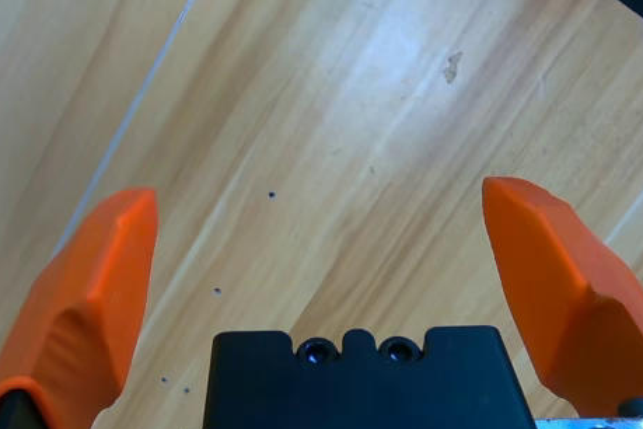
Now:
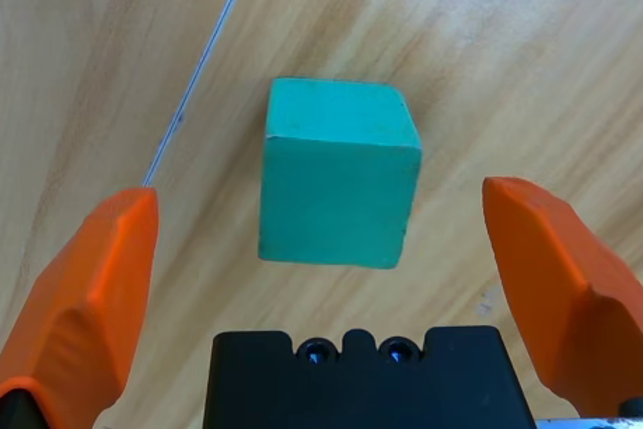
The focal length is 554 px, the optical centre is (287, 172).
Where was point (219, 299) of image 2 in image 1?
[257, 59]
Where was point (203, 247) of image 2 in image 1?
[252, 7]
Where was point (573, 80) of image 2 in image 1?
out of view
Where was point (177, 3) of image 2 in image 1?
out of view
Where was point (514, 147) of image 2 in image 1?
out of view
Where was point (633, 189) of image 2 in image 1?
out of view
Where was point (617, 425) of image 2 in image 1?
on the gripper
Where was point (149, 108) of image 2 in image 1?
out of view
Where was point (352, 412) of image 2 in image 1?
on the gripper
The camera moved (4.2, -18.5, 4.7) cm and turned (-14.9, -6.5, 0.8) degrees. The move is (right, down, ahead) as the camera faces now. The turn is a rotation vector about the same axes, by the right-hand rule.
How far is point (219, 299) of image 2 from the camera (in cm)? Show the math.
Match in image 1: (257, 59)
Lens distortion: small
With the camera's turn undone = (257, 59) rotated by (14.9, 6.5, -0.8) degrees = (318, -103)
Shift in y = -103 − 299 = -402 px
Pixels from centre = -103 − 172 = -275 px
Depth = (focal length × move down − pixels from centre × move ahead) / shift = (554 × (-18.5) − (-275) × 4.7) / (-402) = (-10249 − (-1292.5)) / (-402) = -8956.5 / (-402) = 22.3 cm
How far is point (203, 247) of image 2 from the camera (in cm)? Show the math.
Match in image 1: (252, 7)
Lens distortion: small
With the camera's turn undone = (252, 7) rotated by (14.9, 6.5, -0.8) degrees = (311, -167)
Shift in y = -167 − 247 = -414 px
Pixels from centre = -167 − 172 = -339 px
Depth = (focal length × move down − pixels from centre × move ahead) / shift = (554 × (-18.5) − (-339) × 4.7) / (-414) = (-10249 − (-1593.3)) / (-414) = -8655.7 / (-414) = 20.9 cm
